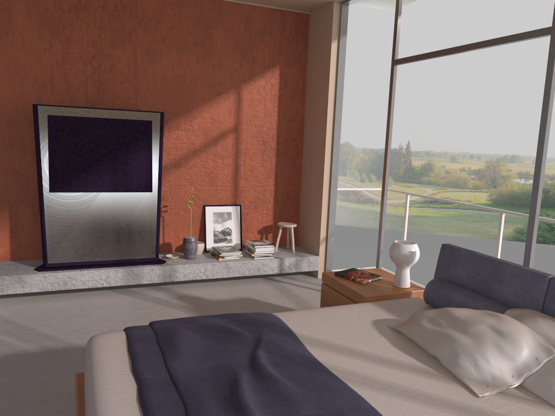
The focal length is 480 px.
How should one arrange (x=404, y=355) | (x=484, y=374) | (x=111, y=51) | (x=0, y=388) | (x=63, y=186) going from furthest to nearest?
(x=111, y=51) > (x=63, y=186) > (x=0, y=388) > (x=404, y=355) > (x=484, y=374)

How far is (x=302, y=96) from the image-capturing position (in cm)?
595

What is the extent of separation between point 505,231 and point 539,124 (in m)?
4.65

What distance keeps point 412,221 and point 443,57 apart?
726 centimetres

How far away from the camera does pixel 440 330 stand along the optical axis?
249 centimetres

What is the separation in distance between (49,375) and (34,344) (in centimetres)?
55

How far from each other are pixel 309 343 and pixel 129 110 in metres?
3.28

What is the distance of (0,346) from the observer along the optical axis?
360cm

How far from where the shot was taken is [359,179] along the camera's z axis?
73.1 feet

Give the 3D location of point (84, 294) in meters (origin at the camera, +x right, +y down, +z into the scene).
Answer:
(-1.94, 0.87, 4.81)

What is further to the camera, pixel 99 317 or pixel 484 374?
pixel 99 317

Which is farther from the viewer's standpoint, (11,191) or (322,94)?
(322,94)

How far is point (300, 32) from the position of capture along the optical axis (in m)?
5.81

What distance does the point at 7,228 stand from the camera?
16.0 feet

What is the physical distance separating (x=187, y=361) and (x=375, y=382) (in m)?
0.87

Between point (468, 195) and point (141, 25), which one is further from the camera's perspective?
point (468, 195)

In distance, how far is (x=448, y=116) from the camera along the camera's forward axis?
20867 mm

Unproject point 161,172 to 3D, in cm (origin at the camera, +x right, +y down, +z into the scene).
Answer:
(-121, -37, 502)

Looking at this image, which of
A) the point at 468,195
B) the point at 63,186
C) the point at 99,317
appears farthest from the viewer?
the point at 468,195

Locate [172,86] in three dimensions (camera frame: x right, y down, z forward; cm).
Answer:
(-117, -135, 531)

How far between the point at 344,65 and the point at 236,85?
1.26 metres

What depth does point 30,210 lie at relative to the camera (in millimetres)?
4945

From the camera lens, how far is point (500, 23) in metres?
19.8
